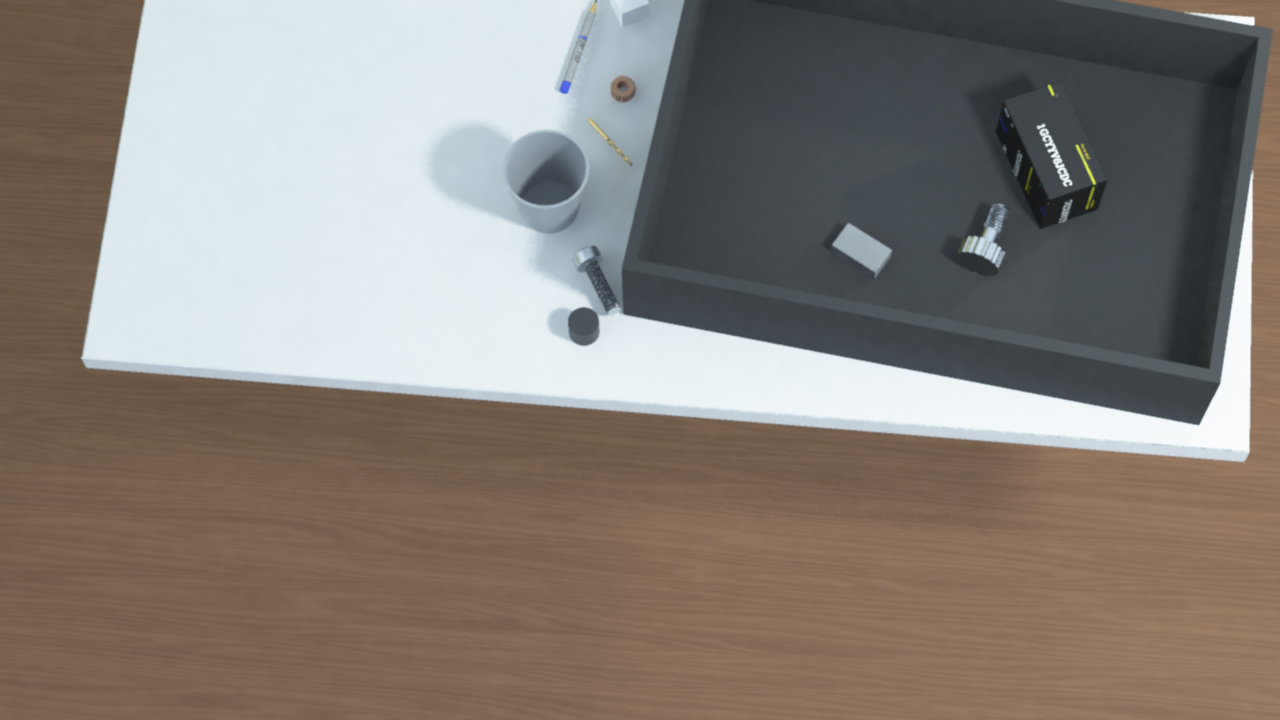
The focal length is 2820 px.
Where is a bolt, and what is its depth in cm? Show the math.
Location: (596, 276)
Opposite edges: (583, 249), (614, 313)
Apparent size = sqrt((614 - 583)^2 + (313 - 249)^2) = 71 px
Real size: about 7.5 cm
Distance from the camera = focal length * real size / apparent size = 2820 * 7.5 / 71 = 297.9 cm
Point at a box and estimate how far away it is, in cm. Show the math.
Location: (1051, 155)
Opposite edges: (1023, 94), (1078, 215)
Apparent size = sqrt((1078 - 1023)^2 + (215 - 94)^2) = 133 px
Real size: about 13.8 cm
Distance from the camera = focal length * real size / apparent size = 2820 * 13.8 / 133 = 292.6 cm
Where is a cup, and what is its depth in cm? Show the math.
Location: (546, 179)
Opposite edges: (527, 133), (572, 222)
Apparent size = sqrt((572 - 527)^2 + (222 - 133)^2) = 100 px
Real size: about 10.3 cm
Distance from the camera = focal length * real size / apparent size = 2820 * 10.3 / 100 = 290.5 cm
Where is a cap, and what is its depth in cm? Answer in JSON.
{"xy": [583, 326], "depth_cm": 288.8}
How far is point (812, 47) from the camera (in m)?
3.03
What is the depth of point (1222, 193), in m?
2.96
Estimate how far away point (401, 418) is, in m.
3.75
